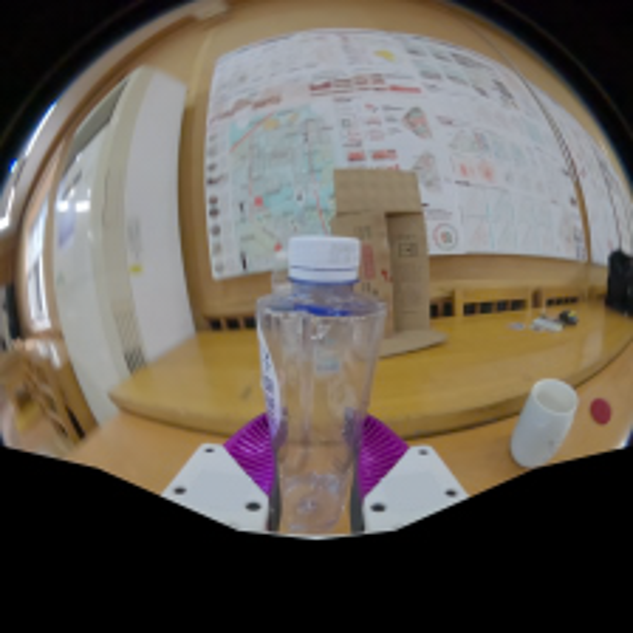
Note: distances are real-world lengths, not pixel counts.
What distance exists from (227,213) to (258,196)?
12.2 centimetres

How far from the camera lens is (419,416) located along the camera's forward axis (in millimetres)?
295

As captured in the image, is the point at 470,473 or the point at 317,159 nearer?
the point at 470,473

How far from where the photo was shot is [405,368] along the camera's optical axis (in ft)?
1.404

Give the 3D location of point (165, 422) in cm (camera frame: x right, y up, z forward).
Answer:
(-28.6, -20.2, 36.8)

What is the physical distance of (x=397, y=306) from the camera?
598 mm

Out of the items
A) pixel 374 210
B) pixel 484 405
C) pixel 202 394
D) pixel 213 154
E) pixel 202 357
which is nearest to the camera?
pixel 484 405

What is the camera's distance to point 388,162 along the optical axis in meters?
0.636

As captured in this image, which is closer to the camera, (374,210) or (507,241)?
(374,210)

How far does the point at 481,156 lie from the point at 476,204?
0.206 metres

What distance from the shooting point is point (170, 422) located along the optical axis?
365 mm

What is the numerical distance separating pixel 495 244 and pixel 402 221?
40.8 cm

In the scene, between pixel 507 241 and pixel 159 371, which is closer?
pixel 159 371

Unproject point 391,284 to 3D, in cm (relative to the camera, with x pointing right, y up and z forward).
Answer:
(16.6, 7.1, 53.2)

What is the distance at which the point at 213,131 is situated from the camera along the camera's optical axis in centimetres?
67.5

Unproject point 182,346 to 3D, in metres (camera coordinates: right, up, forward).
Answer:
(-0.420, -0.095, 0.687)

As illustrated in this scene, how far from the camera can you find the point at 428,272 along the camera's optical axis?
0.559 meters

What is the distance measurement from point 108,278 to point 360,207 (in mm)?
634

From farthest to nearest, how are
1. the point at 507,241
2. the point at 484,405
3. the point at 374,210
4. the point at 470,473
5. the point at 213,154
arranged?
the point at 213,154 → the point at 507,241 → the point at 374,210 → the point at 484,405 → the point at 470,473

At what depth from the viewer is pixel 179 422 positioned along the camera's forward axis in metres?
0.359

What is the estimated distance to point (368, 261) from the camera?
20.67 inches

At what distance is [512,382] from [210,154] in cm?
108.3

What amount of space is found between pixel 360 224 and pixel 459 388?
381 millimetres
